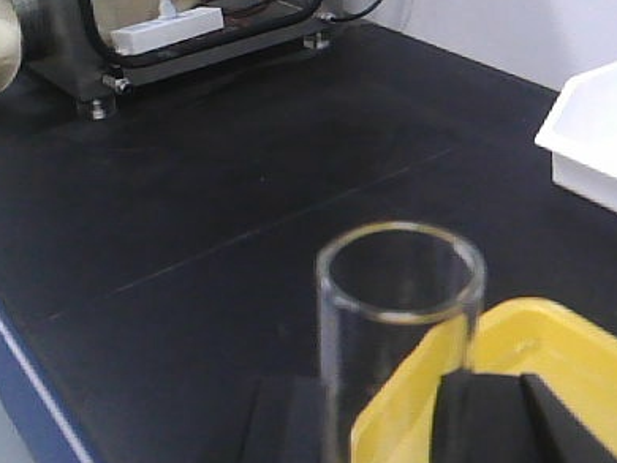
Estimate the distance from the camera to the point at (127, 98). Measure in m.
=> 1.126m
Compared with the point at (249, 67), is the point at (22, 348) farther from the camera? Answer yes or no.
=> no
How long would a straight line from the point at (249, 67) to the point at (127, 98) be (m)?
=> 0.190m
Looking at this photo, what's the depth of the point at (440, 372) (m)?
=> 0.089m
